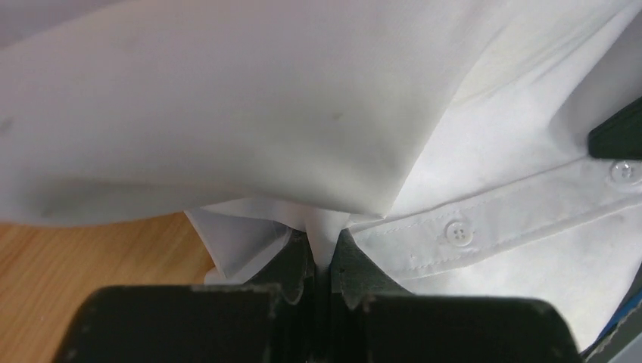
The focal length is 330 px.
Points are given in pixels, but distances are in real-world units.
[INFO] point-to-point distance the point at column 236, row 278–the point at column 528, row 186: 0.14 m
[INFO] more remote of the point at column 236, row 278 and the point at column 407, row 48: the point at column 236, row 278
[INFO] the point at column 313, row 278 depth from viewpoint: 0.08 m
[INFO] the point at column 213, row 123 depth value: 0.12 m
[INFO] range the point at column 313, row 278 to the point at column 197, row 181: 0.07 m
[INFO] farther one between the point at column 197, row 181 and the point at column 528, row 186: the point at column 528, row 186
